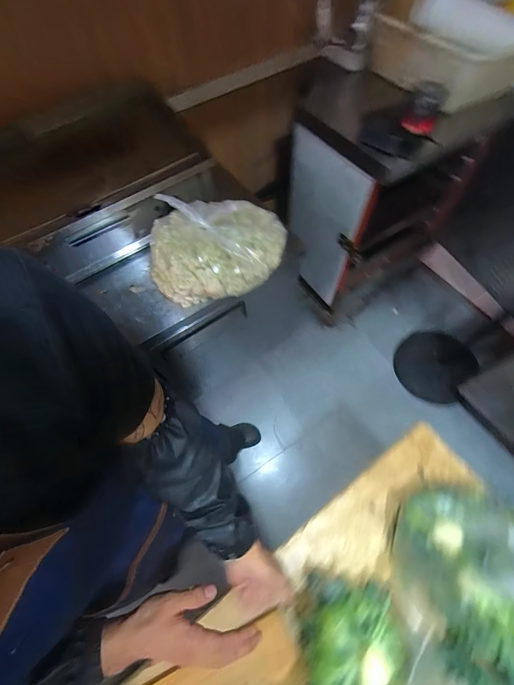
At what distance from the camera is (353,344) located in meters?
1.75

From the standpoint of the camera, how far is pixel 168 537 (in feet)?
1.69

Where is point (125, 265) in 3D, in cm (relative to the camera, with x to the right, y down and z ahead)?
(-43.7, -25.5, 95.5)

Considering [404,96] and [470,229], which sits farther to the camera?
[470,229]

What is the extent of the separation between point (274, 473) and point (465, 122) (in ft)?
4.81

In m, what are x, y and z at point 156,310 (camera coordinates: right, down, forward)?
(-0.296, -0.095, 0.847)

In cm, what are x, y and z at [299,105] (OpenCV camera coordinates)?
(20.3, -112.3, 136.4)

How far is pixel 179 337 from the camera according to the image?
0.89 meters

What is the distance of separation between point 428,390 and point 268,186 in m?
1.43

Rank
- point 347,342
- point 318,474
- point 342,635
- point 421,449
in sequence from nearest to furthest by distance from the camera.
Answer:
point 342,635 → point 421,449 → point 318,474 → point 347,342

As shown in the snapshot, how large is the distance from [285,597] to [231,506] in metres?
0.32

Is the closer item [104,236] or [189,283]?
[189,283]

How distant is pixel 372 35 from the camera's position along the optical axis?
114.0cm

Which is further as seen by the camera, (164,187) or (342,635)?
(164,187)

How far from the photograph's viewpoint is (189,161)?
2.839 ft

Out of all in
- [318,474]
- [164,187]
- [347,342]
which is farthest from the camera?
[347,342]

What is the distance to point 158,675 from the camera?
21.55 inches

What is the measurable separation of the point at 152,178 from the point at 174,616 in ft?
3.11

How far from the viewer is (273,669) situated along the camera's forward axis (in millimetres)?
534

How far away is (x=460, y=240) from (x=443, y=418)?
2.963 feet

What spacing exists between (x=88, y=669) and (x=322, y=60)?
5.822 feet

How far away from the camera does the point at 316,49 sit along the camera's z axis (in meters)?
1.31

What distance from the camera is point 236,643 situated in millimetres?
362
